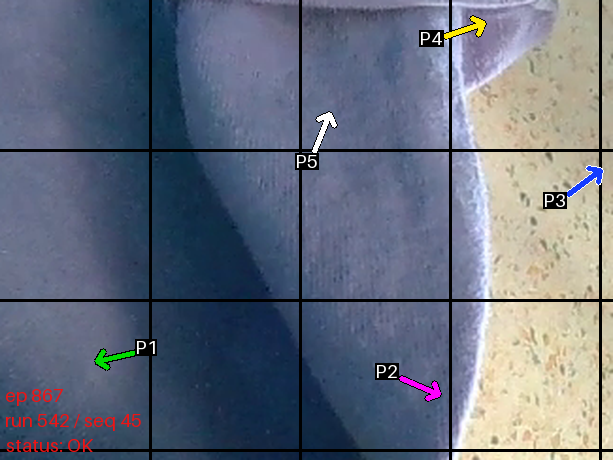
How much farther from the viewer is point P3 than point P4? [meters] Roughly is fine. Roughly 0.07 m
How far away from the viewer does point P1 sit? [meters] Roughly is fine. Roughly 0.11 m
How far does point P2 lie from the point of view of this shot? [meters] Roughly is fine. Roughly 0.08 m
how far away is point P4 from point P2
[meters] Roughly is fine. Roughly 0.08 m
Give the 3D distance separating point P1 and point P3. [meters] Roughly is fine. Roughly 0.15 m
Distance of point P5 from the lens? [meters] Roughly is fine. Roughly 0.09 m
